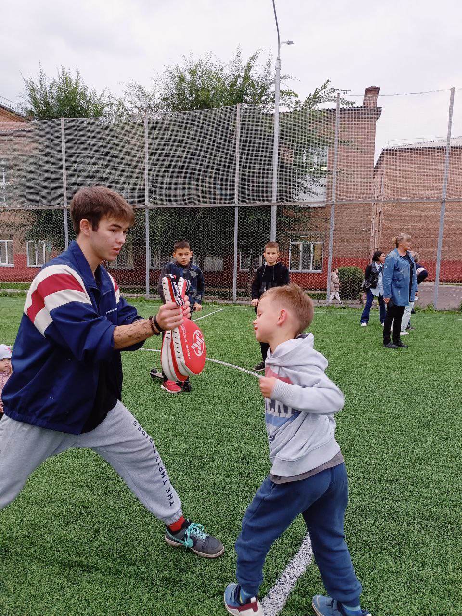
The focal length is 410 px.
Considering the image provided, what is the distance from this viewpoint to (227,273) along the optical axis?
1522 centimetres

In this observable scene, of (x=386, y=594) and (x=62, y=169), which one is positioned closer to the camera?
(x=386, y=594)

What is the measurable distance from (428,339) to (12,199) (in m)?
15.3

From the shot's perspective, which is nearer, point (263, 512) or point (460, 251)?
point (263, 512)

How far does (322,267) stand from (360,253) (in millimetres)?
1423

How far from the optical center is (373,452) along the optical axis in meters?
3.56

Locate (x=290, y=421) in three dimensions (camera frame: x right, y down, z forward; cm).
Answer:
(25, 47, 170)

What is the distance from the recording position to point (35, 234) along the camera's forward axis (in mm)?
15977

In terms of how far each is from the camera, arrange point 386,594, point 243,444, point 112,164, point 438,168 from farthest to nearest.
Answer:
point 112,164
point 438,168
point 243,444
point 386,594

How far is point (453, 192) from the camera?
13.1m

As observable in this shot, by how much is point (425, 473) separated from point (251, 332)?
5.92 metres

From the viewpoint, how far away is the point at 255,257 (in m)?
14.9

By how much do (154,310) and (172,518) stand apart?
10.1 metres

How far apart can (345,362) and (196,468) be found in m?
3.93

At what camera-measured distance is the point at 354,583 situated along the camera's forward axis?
1.74 m

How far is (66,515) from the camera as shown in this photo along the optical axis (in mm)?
2684

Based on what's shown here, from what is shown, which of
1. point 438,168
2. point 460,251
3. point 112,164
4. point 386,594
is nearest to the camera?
point 386,594

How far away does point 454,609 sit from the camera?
1.94 meters

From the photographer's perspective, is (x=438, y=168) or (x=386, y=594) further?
(x=438, y=168)

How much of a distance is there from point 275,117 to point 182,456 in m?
12.4

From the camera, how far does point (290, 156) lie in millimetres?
13328

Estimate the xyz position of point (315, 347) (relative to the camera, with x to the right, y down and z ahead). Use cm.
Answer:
(158, 73, 762)

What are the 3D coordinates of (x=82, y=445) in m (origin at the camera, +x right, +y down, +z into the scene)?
(-0.75, 0.70, 2.07)
